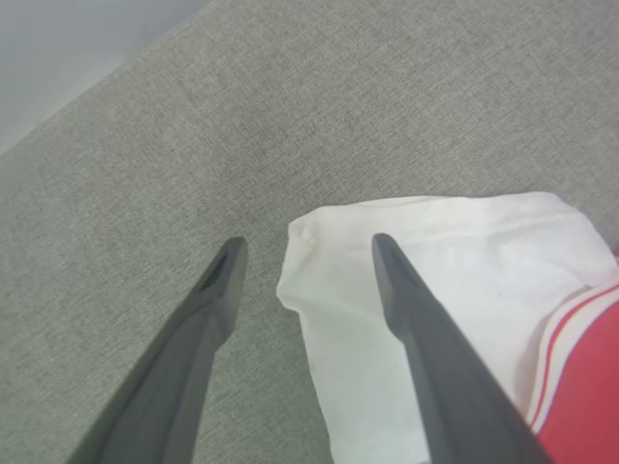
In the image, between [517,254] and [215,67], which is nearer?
[517,254]

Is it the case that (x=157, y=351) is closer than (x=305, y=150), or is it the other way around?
(x=157, y=351)

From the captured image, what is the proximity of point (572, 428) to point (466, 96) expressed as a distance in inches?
6.62

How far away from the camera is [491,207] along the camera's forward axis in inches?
5.59

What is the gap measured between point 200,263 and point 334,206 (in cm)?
6.8

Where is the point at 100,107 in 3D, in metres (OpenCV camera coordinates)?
(-0.109, -0.065, 0.166)

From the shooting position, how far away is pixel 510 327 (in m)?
0.139

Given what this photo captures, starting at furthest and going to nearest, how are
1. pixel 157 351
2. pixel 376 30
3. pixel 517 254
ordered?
pixel 376 30, pixel 517 254, pixel 157 351

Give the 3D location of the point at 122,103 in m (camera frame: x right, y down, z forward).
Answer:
(-0.096, -0.067, 0.164)

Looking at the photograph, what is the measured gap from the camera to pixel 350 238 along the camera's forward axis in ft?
0.469

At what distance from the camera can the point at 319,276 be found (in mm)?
143

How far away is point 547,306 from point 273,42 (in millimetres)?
183

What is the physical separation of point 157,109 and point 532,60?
0.631ft

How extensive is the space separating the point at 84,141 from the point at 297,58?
118mm

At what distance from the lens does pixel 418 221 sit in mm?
143

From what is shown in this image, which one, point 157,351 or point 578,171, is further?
point 578,171

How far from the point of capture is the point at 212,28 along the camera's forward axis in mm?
164

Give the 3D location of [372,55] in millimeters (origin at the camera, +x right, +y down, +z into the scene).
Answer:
(32, -89, 154)

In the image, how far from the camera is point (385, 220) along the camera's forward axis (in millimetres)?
144

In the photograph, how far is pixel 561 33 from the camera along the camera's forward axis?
149 millimetres

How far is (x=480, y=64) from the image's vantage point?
5.93 inches

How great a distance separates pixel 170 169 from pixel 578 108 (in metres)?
0.206

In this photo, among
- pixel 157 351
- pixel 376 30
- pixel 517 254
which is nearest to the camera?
pixel 157 351
